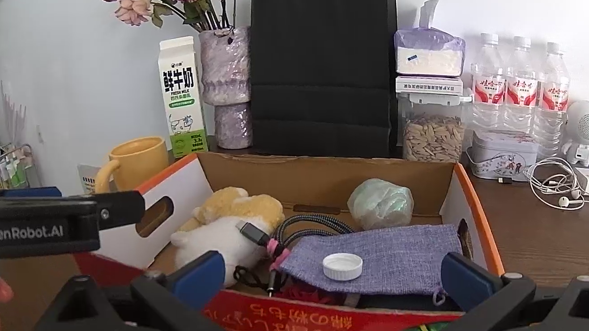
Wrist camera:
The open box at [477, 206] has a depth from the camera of 25.4 centimetres.
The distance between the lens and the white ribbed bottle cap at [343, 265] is 23.7 centimetres.
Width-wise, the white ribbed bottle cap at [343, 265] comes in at 2.9 centimetres.
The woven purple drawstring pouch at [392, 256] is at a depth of 25.4 centimetres.
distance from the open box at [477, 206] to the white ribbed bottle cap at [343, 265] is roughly 11.9 centimetres
